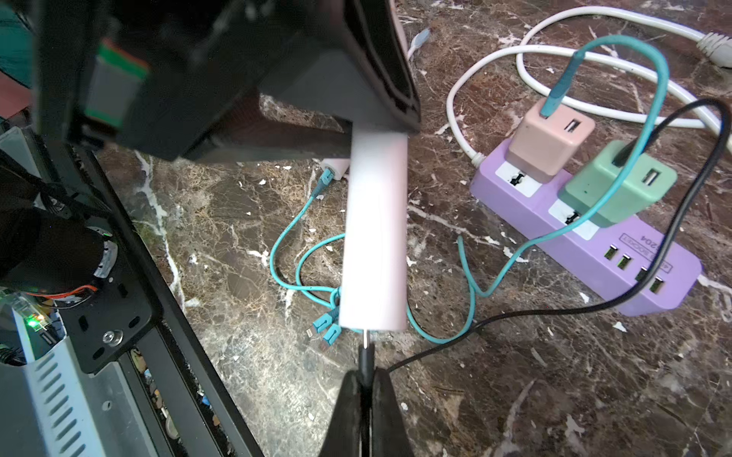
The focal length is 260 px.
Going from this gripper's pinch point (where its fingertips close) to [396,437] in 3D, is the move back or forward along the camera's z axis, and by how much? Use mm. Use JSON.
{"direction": "back", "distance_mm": 32}

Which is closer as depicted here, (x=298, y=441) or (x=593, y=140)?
(x=298, y=441)

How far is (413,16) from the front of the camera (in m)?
0.35

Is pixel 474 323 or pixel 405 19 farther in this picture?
pixel 405 19

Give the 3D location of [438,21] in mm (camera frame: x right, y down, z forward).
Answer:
(100, -263, 338)

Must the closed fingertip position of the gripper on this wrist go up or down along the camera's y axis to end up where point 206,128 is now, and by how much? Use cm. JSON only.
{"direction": "up", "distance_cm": 7.4}

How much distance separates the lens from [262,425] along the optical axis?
0.20m

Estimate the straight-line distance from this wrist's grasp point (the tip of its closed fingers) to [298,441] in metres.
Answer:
0.14

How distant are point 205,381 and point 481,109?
36.2 cm

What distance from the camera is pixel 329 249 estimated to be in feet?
0.79

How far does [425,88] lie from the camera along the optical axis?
0.979ft

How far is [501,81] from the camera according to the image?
11.46 inches

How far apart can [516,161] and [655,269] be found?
0.11m

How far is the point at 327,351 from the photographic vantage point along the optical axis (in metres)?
0.21

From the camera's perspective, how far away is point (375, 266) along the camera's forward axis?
87 mm

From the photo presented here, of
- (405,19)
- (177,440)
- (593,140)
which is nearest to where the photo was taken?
(177,440)

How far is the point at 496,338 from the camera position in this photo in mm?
200

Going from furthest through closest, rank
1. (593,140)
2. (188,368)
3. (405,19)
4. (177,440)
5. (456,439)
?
1. (405,19)
2. (593,140)
3. (188,368)
4. (177,440)
5. (456,439)

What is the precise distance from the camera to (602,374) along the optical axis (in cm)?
18.5

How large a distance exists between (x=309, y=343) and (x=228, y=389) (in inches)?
2.87

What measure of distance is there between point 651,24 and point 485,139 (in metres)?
0.24

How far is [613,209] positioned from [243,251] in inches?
11.74

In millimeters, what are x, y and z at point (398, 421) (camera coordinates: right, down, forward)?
(10, 46, 68)

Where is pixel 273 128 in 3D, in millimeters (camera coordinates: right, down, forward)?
(-28, -32, 82)

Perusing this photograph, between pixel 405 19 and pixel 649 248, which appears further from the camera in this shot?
pixel 405 19

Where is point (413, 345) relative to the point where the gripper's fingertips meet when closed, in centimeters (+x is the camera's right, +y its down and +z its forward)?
(4.0, 3.1, 10.9)

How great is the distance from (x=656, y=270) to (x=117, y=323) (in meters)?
0.42
